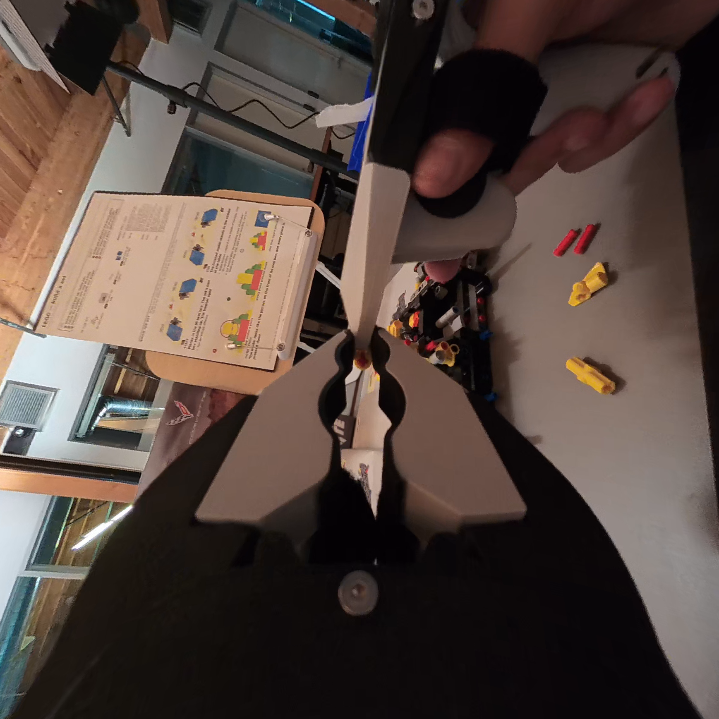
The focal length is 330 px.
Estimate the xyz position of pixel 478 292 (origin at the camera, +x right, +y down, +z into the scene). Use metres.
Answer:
(0.092, -0.053, 0.255)

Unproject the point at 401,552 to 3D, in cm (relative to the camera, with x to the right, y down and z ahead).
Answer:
(2.0, 8.7, 15.1)

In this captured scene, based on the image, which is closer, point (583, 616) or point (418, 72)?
point (583, 616)

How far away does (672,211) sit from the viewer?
0.465 feet

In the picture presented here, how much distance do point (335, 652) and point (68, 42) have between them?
3.312ft

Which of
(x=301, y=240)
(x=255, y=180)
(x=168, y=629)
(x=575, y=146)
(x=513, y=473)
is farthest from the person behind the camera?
(x=255, y=180)

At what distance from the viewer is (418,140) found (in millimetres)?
100

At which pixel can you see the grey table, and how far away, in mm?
(614, 501), 136 mm

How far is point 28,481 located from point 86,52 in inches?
109.63

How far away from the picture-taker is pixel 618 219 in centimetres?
16.6

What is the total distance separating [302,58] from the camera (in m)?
4.66

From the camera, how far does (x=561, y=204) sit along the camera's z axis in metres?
0.21

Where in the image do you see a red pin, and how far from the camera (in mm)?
(566, 243), 190 mm

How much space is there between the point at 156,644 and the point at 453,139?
0.13m

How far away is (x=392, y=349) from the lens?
0.12 metres

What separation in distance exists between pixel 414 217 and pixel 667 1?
4.09 inches

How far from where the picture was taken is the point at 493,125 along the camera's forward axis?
99 mm

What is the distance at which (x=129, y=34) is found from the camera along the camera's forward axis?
3815mm

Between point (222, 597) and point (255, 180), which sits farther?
point (255, 180)
